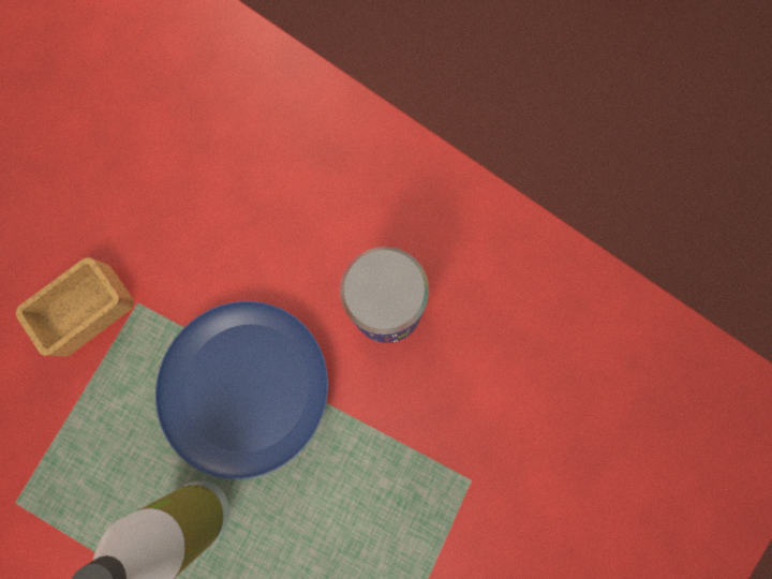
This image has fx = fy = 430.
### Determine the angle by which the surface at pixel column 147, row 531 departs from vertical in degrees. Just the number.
30

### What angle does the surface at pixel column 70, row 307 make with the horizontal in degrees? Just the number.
0

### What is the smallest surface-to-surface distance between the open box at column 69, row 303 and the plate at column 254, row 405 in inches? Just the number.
2.8

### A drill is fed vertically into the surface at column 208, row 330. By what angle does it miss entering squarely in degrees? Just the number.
27

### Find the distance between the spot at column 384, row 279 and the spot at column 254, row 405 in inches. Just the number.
8.0

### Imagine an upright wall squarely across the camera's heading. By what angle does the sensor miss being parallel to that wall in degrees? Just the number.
79

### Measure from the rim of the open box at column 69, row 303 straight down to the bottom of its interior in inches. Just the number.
0.8

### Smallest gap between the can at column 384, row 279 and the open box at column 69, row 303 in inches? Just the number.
9.4

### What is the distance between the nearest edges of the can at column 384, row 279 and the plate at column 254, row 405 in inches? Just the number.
1.7

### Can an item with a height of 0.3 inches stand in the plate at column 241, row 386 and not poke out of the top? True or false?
True

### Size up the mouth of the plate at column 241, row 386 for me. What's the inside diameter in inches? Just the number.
6.7

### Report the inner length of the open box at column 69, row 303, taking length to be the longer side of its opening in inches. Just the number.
3.2

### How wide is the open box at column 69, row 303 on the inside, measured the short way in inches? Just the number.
2.0

